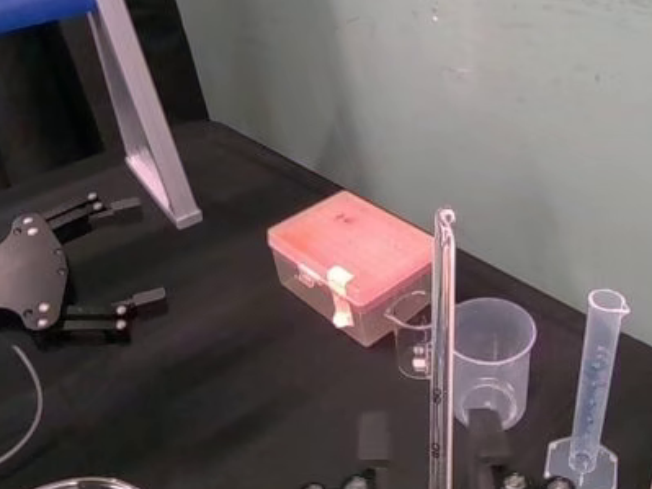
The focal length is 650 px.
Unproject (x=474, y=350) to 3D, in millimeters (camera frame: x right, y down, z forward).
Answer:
(98, 69, 419)

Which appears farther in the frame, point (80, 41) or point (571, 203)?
point (80, 41)

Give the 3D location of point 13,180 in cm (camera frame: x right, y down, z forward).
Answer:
(-51.7, -10.8, 112.0)

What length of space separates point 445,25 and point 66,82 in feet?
2.09

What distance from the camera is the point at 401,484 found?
38.2cm

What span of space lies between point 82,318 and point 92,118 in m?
0.82

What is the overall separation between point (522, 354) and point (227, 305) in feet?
0.86

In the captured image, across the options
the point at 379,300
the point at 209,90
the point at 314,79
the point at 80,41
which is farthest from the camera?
the point at 209,90

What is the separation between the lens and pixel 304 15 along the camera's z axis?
3.470ft

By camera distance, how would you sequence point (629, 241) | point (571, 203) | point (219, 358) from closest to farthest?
point (219, 358)
point (629, 241)
point (571, 203)

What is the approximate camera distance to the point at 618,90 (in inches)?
25.37

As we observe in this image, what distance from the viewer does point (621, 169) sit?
0.69 meters

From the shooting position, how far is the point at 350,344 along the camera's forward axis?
0.48 metres

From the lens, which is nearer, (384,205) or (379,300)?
(379,300)

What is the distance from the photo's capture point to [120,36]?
570mm

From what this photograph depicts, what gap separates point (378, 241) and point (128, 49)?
286 mm

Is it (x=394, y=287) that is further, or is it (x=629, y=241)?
(x=629, y=241)

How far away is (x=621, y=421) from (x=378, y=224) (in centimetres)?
22.3

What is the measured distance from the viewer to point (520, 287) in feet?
1.66

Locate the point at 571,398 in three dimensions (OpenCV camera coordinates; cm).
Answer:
(16.0, 10.1, 41.2)

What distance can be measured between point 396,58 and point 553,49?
0.28 metres

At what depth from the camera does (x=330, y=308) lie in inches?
19.31

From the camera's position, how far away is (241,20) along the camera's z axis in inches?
48.93
